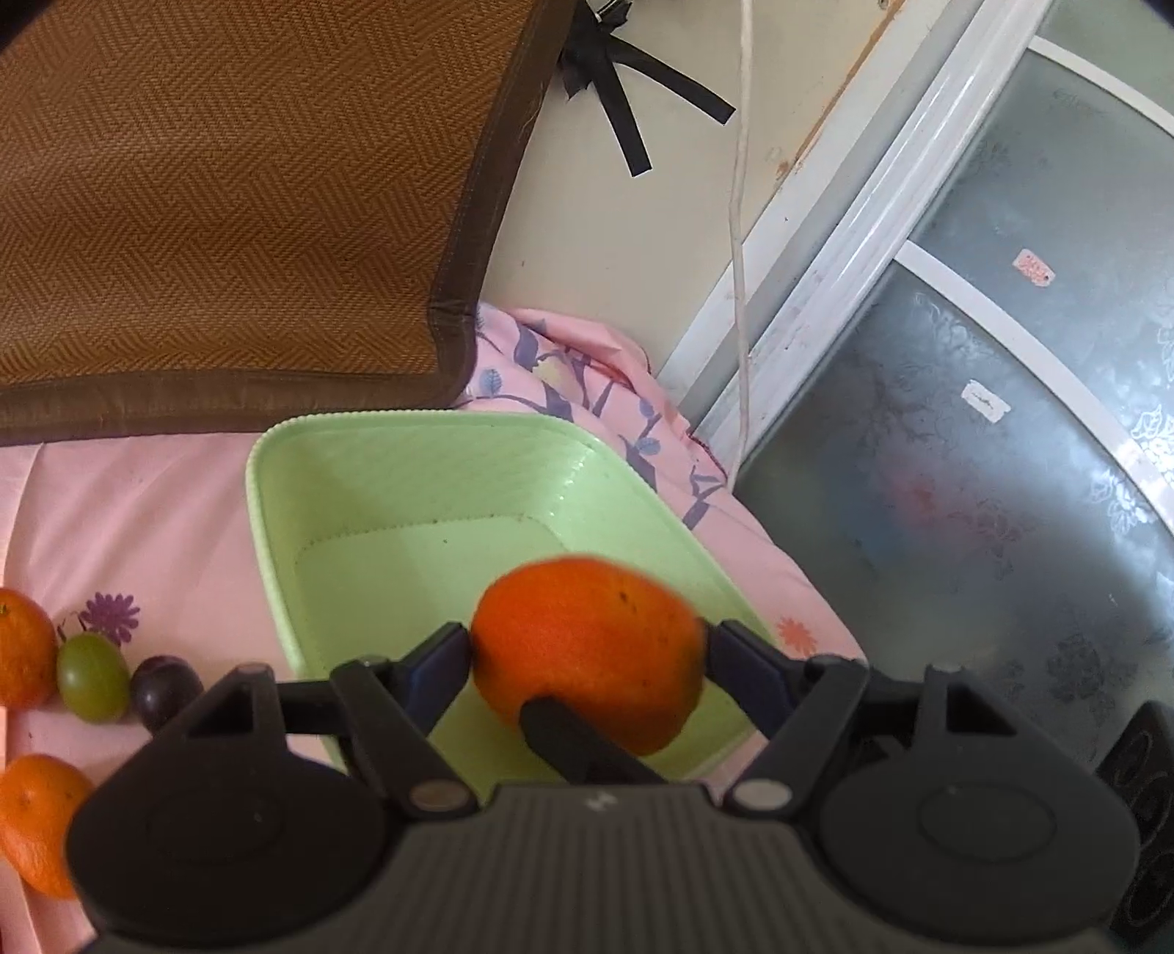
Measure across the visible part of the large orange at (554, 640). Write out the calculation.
Real size ~ 6.6 cm
Edges: (471, 621), (702, 676)
Apparent size = sqrt((702 - 471)**2 + (676 - 621)**2) = 237 px
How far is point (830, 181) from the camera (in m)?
0.399
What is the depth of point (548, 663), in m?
0.134
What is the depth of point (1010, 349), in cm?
31.8
